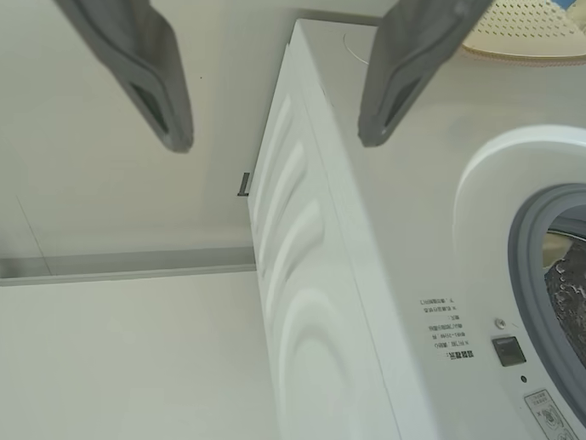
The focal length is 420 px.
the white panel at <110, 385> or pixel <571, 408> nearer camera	pixel <571, 408>
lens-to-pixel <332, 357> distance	432 mm
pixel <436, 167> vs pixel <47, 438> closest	pixel <436, 167>
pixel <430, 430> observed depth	285 mm
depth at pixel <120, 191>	795 mm
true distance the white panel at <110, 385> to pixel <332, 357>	564 mm
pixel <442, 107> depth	486 mm
